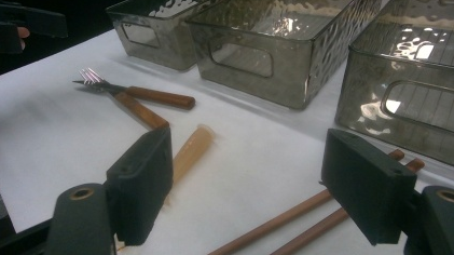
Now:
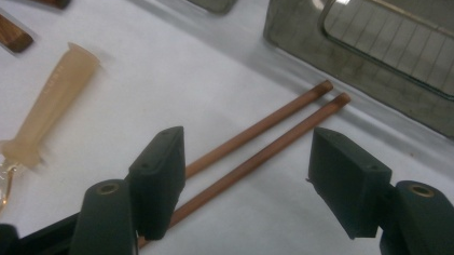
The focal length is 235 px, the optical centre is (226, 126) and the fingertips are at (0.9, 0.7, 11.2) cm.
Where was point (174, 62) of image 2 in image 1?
[267, 139]
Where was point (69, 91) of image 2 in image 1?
[196, 153]
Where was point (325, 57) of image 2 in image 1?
[391, 133]
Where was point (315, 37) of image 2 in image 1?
[380, 117]
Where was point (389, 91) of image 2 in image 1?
out of view
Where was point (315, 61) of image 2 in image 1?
[383, 136]
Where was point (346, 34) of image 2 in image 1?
[407, 111]
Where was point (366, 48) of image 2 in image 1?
[427, 120]
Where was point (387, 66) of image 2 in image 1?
[452, 132]
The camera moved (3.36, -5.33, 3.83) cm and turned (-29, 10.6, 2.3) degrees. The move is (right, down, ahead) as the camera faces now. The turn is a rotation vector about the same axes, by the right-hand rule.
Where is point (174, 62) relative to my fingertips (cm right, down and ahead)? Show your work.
Same point in image 1: (267, 139)
Lens distortion: small
Corrected for the turn = (267, 139) rotated by (29, -10.6, -2.3) degrees = (222, 12)
Disparity in y = 12 − 62 = -50 px
Pixels from centre = 12 − 126 = -114 px
Depth = (focal length × move down − pixels from centre × move ahead) ÷ disparity = (235 × (-5.33) − (-114) × 3.83) ÷ (-50) = (-1252.55 − (-436.62)) ÷ (-50) = -815.93 ÷ (-50) = 16.3 cm
Right of the camera = (x − centre x) × depth ÷ focal length = (174 − 226) × 16.3 ÷ 235 = -3.6 cm
Down from the camera = (y − centre y) × depth ÷ focal length = (62 − 126) × 16.3 ÷ 235 = -4.4 cm
Offset = (right, down, depth) − fingertips = (-3.6, -4.4, 16.3) − (0.9, 0.7, 11.2) = (-4.5, -5.1, 5.1) cm
If I closed now, would that point be between the fingertips? no
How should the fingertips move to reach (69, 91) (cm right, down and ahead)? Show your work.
Same point in image 1: (196, 153)
Lens distortion: small
Corrected for the turn = (196, 153) rotated by (29, -10.6, -2.3) degrees = (144, 29)
Disparity in x = 144 − 69 = 75 px
Pixels from centre = 144 − 226 = -82 px
Depth = (focal length × move right − pixels from centre × move ahead) ÷ disparity = (235 × 3.36 − (-82) × 3.83) ÷ 75 = (789.6 − (-314.06)) ÷ 75 = 1103.66 ÷ 75 = 14.7 cm
Right of the camera = (x − centre x) × depth ÷ focal length = (69 − 226) × 14.7 ÷ 235 = -9.8 cm
Down from the camera = (y − centre y) × depth ÷ focal length = (91 − 126) × 14.7 ÷ 235 = -2.2 cm
Offset = (right, down, depth) − fingertips = (-9.8, -2.2, 14.7) − (0.9, 0.7, 11.2) = (-10.7, -2.9, 3.5) cm
If I closed now, would that point be between the fingertips? no
